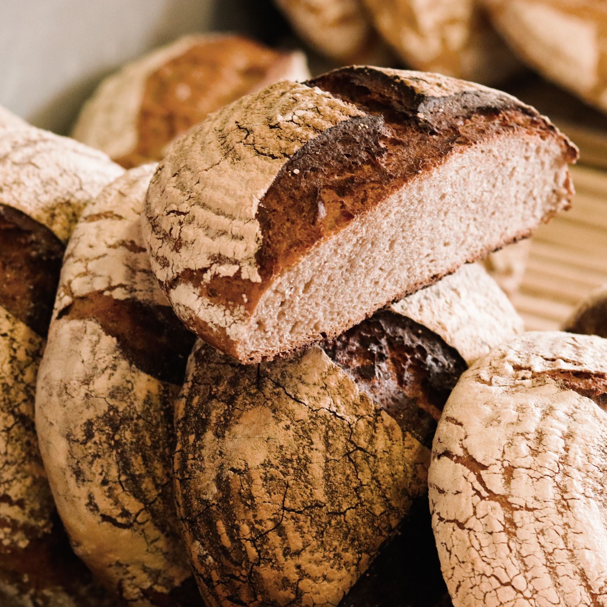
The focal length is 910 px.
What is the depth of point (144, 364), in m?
0.47
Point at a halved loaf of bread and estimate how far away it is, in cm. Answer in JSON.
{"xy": [343, 200], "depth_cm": 41.8}
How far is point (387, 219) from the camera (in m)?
0.43
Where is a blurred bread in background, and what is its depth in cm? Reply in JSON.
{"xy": [177, 91], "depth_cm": 74.8}
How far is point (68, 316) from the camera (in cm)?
46.5
